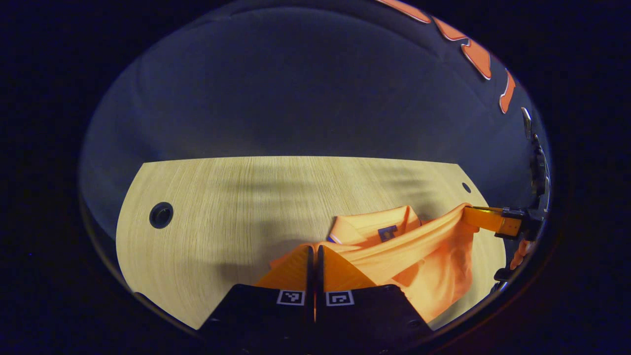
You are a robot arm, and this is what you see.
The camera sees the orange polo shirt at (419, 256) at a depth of 18.1 centimeters.
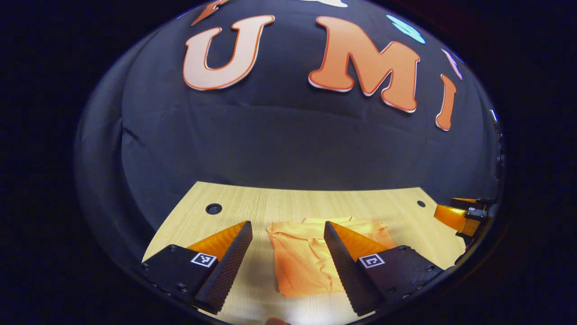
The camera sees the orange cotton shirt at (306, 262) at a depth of 24.8 centimeters.
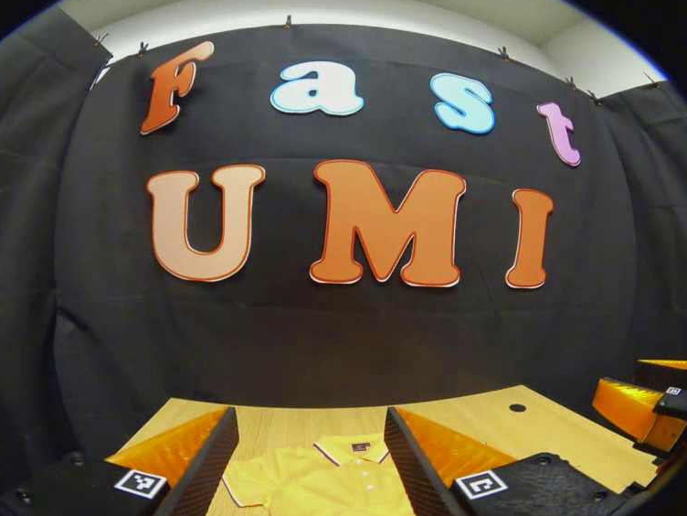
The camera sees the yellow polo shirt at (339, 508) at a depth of 29.6 centimeters.
